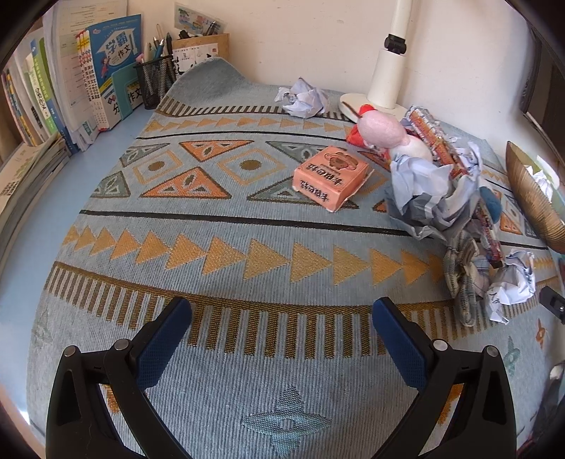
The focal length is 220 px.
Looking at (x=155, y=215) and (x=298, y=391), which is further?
(x=155, y=215)

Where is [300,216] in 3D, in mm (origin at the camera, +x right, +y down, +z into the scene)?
(14, -14, 154)

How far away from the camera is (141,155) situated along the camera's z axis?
7.90 inches

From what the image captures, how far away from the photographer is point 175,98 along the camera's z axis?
248 mm

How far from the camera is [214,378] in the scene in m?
0.091

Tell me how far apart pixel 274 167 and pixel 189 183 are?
0.250 ft

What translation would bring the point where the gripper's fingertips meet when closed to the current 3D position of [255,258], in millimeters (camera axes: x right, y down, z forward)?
(-15, -21, 3)

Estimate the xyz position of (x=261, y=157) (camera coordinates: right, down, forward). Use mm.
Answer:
(-18, -74, 195)

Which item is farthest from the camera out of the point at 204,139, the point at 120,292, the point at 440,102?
the point at 440,102

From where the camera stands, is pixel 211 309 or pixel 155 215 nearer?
pixel 211 309

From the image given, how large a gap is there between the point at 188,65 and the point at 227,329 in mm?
351

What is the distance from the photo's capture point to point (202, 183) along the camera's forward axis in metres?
0.173

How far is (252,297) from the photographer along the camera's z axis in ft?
0.391

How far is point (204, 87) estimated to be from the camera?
0.860 feet

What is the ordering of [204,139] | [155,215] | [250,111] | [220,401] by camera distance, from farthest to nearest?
[250,111] → [204,139] → [155,215] → [220,401]

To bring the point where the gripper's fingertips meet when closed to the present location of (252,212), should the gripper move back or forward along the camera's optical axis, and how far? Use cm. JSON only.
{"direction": "forward", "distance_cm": 2.5}

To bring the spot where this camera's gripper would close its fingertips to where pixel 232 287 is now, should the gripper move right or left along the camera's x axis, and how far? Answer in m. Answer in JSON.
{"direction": "left", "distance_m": 0.027}

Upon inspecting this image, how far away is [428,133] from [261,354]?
21.0 centimetres

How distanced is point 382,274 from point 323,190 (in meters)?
0.071

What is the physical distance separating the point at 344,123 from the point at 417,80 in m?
0.233

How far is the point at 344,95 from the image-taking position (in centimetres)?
28.4

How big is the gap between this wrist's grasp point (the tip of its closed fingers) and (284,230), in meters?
0.042

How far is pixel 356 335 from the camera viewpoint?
0.351ft

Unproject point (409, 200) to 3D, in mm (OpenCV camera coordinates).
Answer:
(88, -24, 128)

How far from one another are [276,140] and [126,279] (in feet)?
0.624

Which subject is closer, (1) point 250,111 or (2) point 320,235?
(2) point 320,235

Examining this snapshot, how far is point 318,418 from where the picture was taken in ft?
0.263
